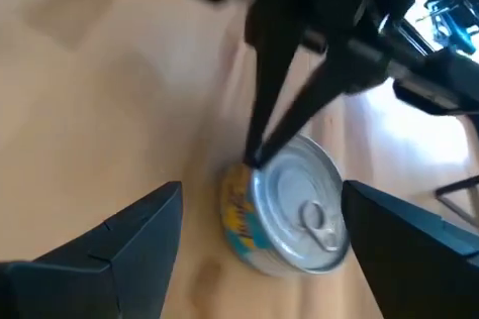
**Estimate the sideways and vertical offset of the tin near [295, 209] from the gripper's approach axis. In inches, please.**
Right by 0.9 in, down by 2.0 in

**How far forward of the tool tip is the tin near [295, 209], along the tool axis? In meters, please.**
0.069 m

